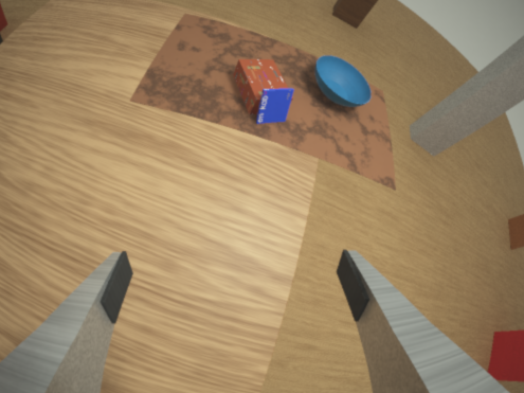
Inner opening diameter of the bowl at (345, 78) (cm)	15.0 centimetres
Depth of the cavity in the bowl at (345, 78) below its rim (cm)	5.1 centimetres
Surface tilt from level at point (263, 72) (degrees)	0°
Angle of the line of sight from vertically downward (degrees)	28°
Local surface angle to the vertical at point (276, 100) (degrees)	22°
